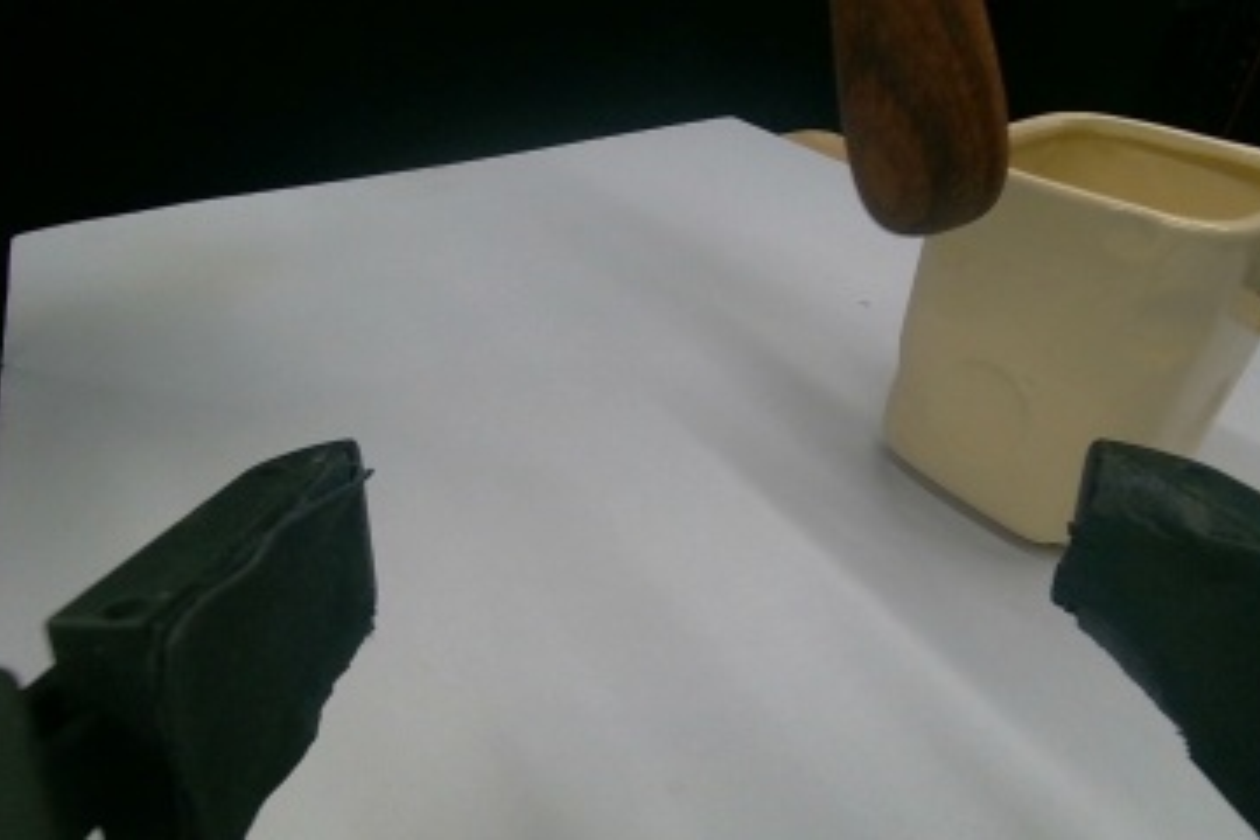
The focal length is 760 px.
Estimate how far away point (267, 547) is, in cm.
6.8
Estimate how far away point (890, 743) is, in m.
0.185
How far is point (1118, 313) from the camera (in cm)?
18.6
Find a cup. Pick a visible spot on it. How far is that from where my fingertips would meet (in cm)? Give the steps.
Where the fingertips would meet: pixel (713, 464), depth ≈ 11.2 cm
Cup: pixel (1100, 330), depth ≈ 19.1 cm
Ahead = object depth − fingertip depth = 19.1 − 11.2 = 7.9 cm
Right of the fingertips ≈ 10.4 cm
Down from the fingertips ≈ -2.9 cm
Total distance = √(ahead² + right² + down²) = √(7.9² + 10.4² + (-2.9)²) = 13.4 cm
